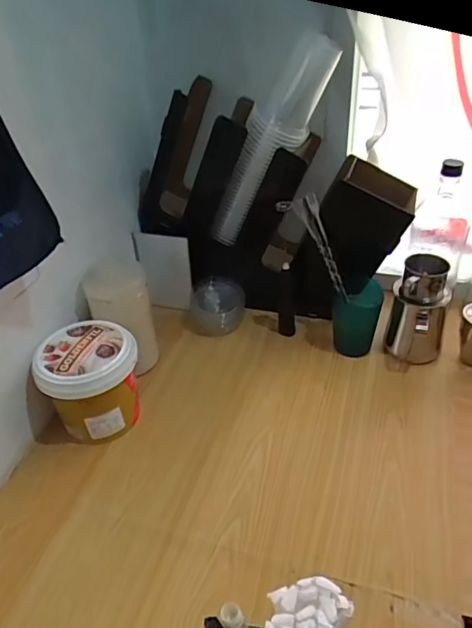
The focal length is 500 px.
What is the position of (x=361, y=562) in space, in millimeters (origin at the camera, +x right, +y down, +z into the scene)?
(135, 268, 537)

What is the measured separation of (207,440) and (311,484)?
15.6 centimetres

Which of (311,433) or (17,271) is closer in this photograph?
(17,271)

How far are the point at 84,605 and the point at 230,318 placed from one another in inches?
18.92

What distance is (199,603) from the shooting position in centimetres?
52.7

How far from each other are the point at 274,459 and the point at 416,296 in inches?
11.83

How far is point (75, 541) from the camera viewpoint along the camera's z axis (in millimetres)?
566

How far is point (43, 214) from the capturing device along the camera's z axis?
54.5cm

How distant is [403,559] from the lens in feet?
1.760

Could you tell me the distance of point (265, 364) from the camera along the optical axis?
0.783 meters

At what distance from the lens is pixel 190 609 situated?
52.4cm

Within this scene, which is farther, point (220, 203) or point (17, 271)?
point (220, 203)

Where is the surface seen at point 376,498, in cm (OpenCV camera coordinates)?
(17.0, 22.4, 60.3)

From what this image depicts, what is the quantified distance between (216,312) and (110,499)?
363 millimetres

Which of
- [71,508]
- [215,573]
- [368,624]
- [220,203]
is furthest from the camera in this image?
[220,203]

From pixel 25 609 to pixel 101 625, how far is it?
82mm

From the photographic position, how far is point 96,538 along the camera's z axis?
571mm

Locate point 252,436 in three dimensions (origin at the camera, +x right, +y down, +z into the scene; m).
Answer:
(0.023, 0.170, 0.692)

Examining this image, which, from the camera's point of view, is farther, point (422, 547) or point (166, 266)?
point (166, 266)

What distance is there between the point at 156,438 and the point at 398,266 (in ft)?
1.673

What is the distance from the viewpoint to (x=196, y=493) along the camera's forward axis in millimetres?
637

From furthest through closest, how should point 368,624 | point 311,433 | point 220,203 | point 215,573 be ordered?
1. point 220,203
2. point 311,433
3. point 215,573
4. point 368,624

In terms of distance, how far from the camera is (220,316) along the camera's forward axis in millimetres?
861
